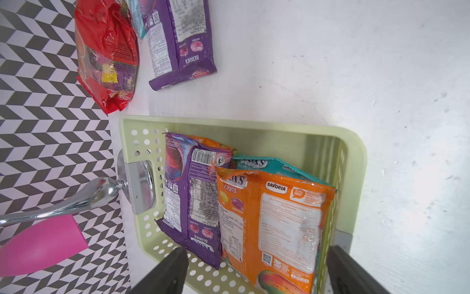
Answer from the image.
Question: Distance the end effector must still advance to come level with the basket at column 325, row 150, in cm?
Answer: 10.1

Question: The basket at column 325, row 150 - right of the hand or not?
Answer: Yes

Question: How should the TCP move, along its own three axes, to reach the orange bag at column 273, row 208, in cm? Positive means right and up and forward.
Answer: [2.2, -2.2, 5.5]

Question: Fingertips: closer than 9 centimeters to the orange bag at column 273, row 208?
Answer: Yes

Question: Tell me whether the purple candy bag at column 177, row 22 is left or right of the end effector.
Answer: left

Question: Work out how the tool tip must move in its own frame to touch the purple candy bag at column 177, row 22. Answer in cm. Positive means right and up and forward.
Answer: [-10.1, 14.2, 22.4]

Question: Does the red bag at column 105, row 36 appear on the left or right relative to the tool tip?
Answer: left

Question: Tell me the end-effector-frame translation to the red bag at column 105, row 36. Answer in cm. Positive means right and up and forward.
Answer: [-23.0, 13.1, 25.5]

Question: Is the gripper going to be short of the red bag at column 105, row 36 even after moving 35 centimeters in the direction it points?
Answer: No

